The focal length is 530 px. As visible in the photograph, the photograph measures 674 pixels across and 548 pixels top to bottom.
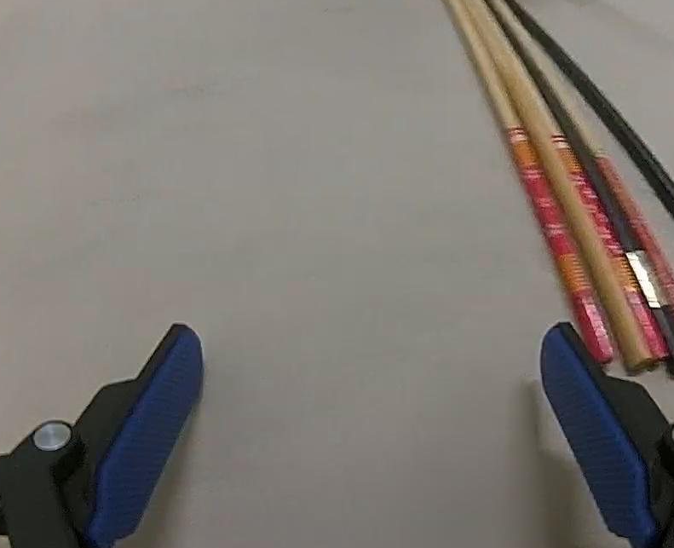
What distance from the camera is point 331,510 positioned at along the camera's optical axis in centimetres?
10.8

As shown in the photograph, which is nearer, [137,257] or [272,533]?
[272,533]

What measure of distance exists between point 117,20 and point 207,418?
182 millimetres

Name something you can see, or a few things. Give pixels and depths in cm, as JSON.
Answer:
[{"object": "desk", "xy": [198, 152], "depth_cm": 16.1}]

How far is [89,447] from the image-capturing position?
0.074 m

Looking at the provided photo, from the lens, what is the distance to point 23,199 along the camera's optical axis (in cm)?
14.7

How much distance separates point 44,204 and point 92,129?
35mm

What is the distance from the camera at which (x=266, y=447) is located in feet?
0.378

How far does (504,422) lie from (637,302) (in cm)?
5.6

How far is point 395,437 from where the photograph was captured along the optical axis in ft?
0.386

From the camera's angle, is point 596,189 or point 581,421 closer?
point 581,421

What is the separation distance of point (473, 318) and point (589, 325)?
0.109ft

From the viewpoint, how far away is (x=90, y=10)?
206 mm

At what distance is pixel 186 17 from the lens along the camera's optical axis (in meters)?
0.203

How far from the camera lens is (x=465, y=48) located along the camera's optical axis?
0.657 feet

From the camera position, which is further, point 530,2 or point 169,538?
point 530,2

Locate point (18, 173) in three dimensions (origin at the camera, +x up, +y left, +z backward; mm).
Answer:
(30, 109, -153)

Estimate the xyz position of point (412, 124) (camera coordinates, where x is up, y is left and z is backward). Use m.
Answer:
(0.051, -0.026, -0.173)
